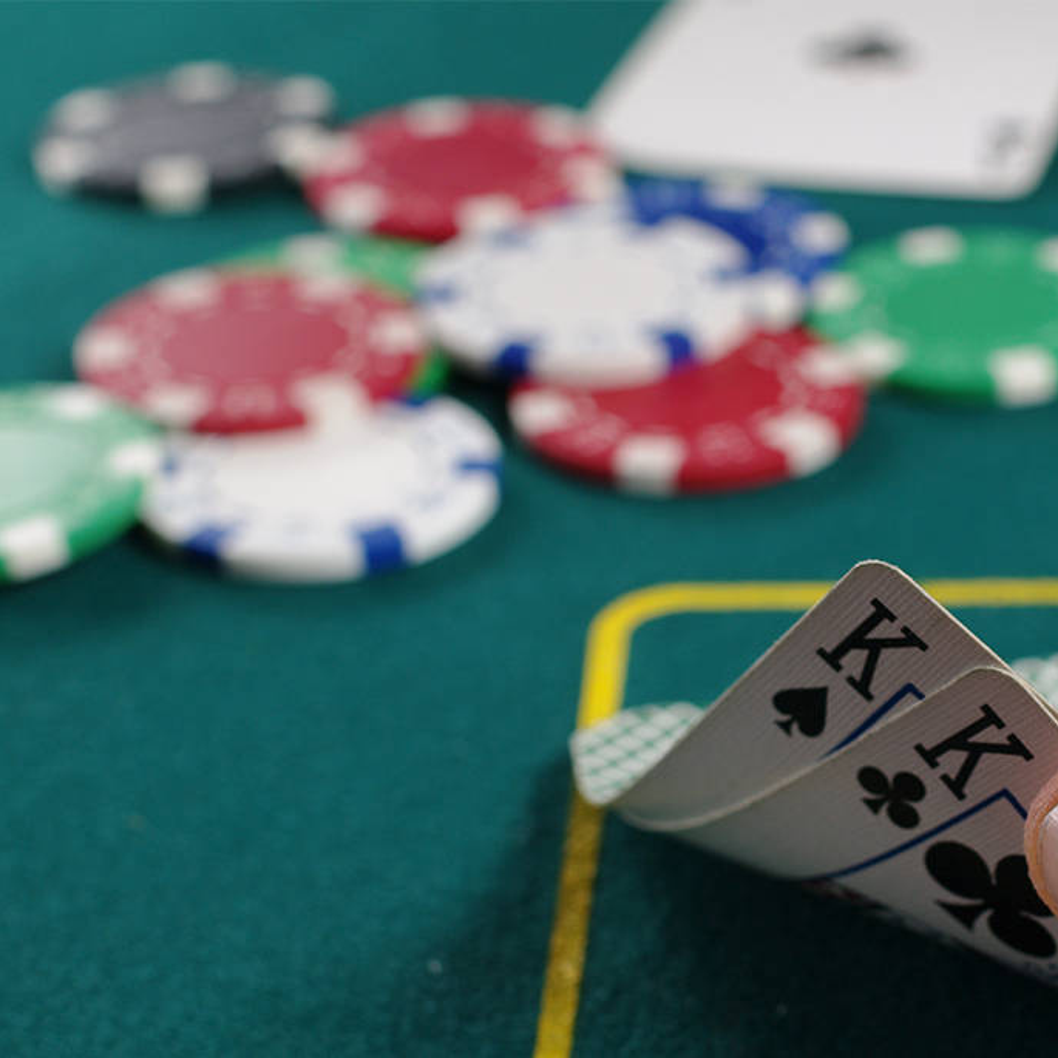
what length is the red chip with white spots near column 701, row 419

1.5 inches

I'm trying to tell which is farther from the camera, the poker card near column 929, row 825 or the red chip with white spots near column 701, row 419.

The red chip with white spots

Could you work out the distance between the poker card near column 929, row 825 and the red chip with white spots near column 701, row 419?

3.9 inches

